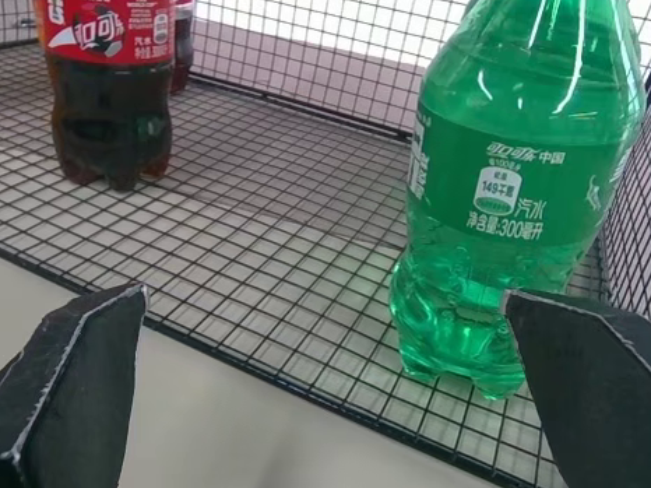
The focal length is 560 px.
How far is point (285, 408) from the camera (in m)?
0.191
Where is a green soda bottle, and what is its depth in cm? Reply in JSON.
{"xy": [520, 167], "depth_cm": 14.5}
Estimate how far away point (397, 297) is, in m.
0.195
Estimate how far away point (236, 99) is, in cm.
45.0
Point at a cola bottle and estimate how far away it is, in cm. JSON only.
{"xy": [109, 48], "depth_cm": 26.7}
